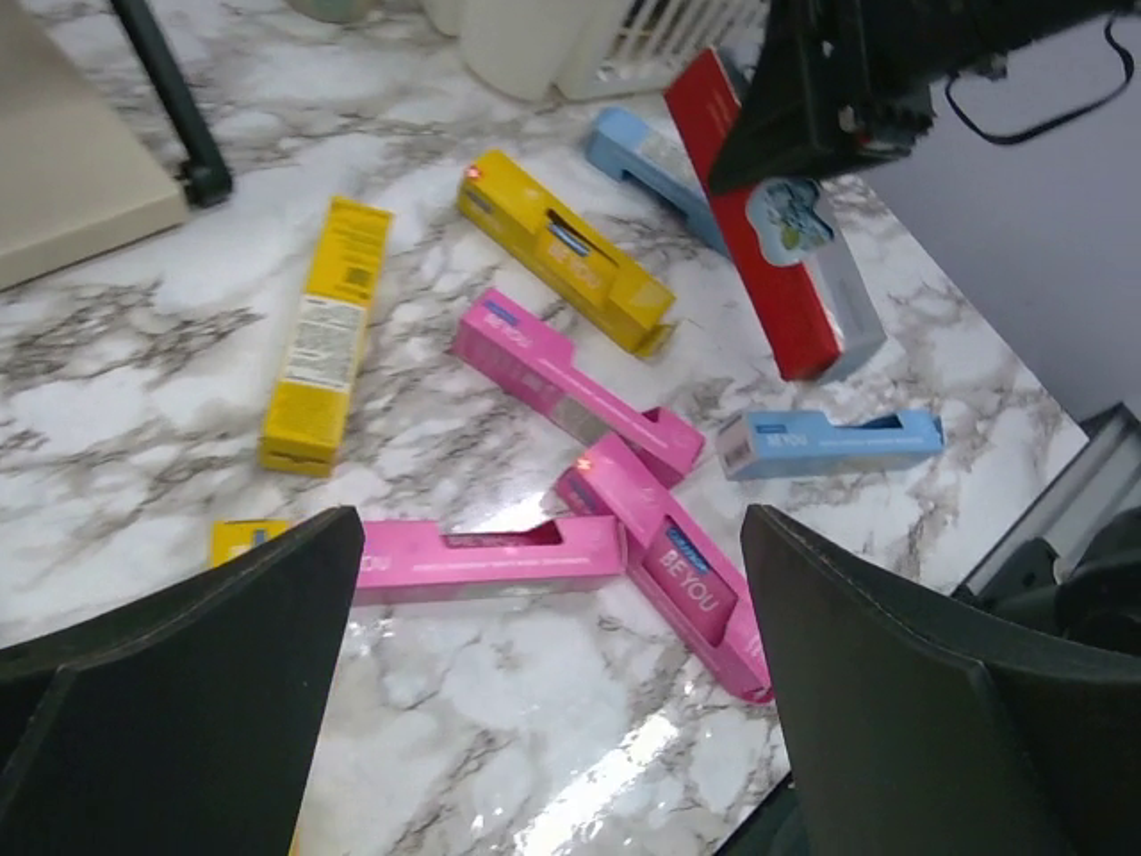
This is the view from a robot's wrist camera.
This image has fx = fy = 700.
> How long is the yellow carton @ (592, 275), in metres?
0.171
> Check whether the width of the yellow carton @ (592, 275) is under 0.065 metres. Reply YES or NO.
YES.
> Which one is farther, camera-wise: the yellow carton @ (592, 275) or the pink carton @ (505, 343)?
yellow carton
